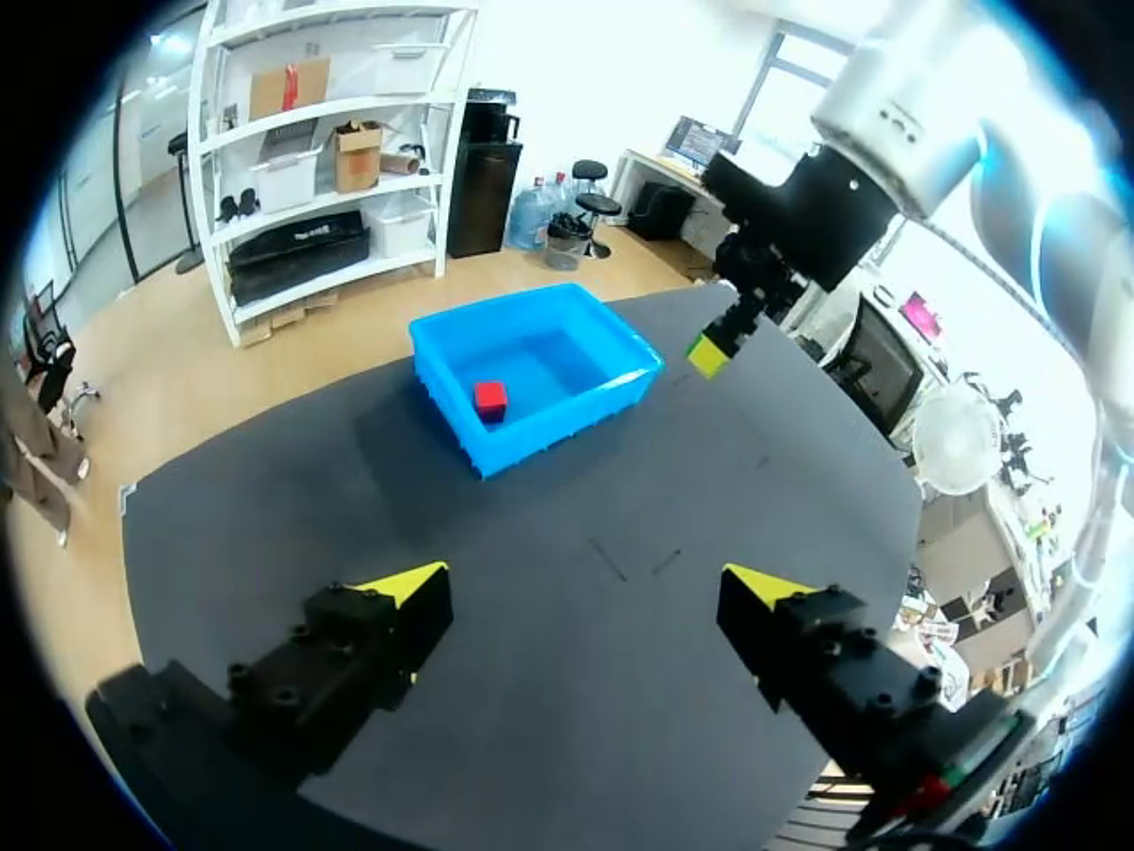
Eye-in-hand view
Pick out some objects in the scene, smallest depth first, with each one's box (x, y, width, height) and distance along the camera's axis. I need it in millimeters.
red cube: [475, 381, 32, 43]; 352 mm
blue plastic bin: [409, 284, 255, 195]; 458 mm
office chair: [826, 300, 97, 136]; 1142 mm
cardboard box: [269, 305, 38, 25]; 1201 mm
white metal shelf: [232, 245, 204, 78]; 1370 mm
black cabinet: [447, 137, 76, 122]; 1471 mm
blue water jug: [509, 177, 46, 73]; 1849 mm
trash bin: [546, 213, 44, 58]; 1854 mm
black stool: [572, 160, 50, 99]; 1981 mm
computer monitor: [666, 117, 75, 51]; 2086 mm

